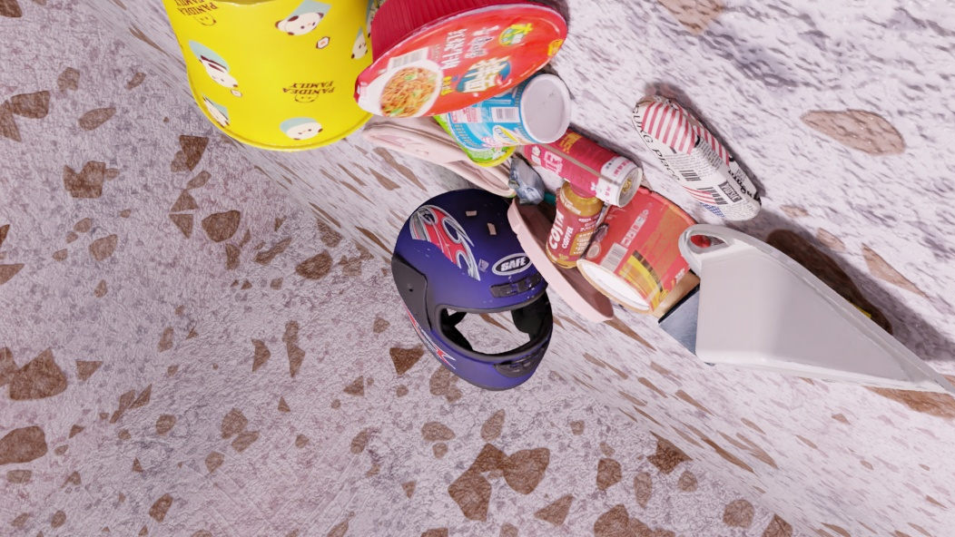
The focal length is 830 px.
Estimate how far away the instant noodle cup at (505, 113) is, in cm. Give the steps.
Opposite edges: (455, 140), (569, 93)
Actual size ≈ 13.0 cm
Size in the image = √((569 − 455)² + (140 − 93)²) = 123 px
Depth = focal length × actual size ÷ size in the image = 830 × 13.0 ÷ 123 = 87.7 cm
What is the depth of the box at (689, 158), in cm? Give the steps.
Opposite edges: (638, 101), (754, 217)
Actual size ≈ 15.2 cm
Size in the image = √((754 − 638)² + (217 − 101)²) = 164 px
Depth = focal length × actual size ÷ size in the image = 830 × 15.2 ÷ 164 = 76.9 cm
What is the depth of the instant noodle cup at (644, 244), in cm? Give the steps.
Opposite edges: (674, 203), (620, 304)
Actual size ≈ 13.8 cm
Size in the image = √((674 − 620)² + (304 − 203)²) = 115 px
Depth = focal length × actual size ÷ size in the image = 830 × 13.8 ÷ 115 = 99.6 cm
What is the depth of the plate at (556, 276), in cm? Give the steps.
Opposite edges: (512, 200), (601, 322)
Actual size ≈ 22.2 cm
Size in the image = √((601 − 512)² + (322 − 200)²) = 151 px
Depth = focal length × actual size ÷ size in the image = 830 × 22.2 ÷ 151 = 122.0 cm
